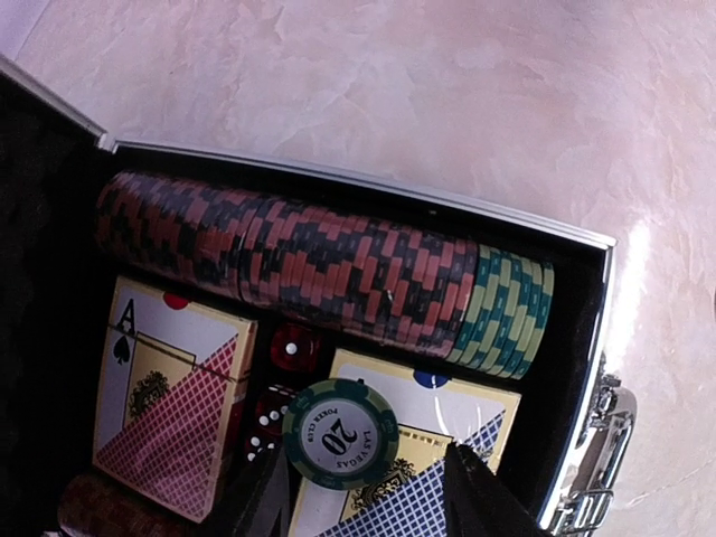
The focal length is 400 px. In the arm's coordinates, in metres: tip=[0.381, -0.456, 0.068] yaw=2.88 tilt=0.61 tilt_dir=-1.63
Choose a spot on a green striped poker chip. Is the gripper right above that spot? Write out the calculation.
Green striped poker chip: at (341, 441)
Spot straight below the gripper: (376, 435)
Error right in the image ≈ -0.012 m
Error up in the image ≈ -0.002 m
Image right, in the arm's axes = (cos(yaw), sin(yaw)) = (cos(2.88), sin(2.88)) = (-0.966, 0.259)
Image up, in the arm's axes = (-sin(yaw), cos(yaw)) = (-0.259, -0.966)
Move = error right × image right + error up × image up = -0.012 × (-0.966, 0.259) + (-0.002) × (-0.259, -0.966) = (0.012, -0.001) m
Goal = tip + move = (0.381, -0.456) + (0.012, -0.001) = (0.393, -0.457) m
Length of the move = √(0.012² + (-0.001)²) = 0.012 m
Lined up (within 0.02 m)? 0.012 < 0.02, so yes
